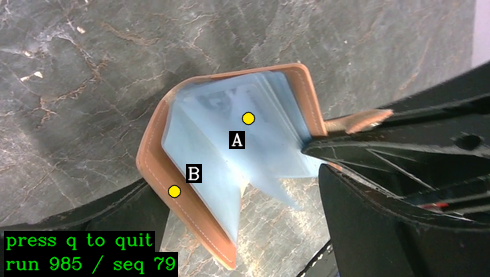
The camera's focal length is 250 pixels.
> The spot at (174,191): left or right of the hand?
left
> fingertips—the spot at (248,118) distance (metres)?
~0.031 meters
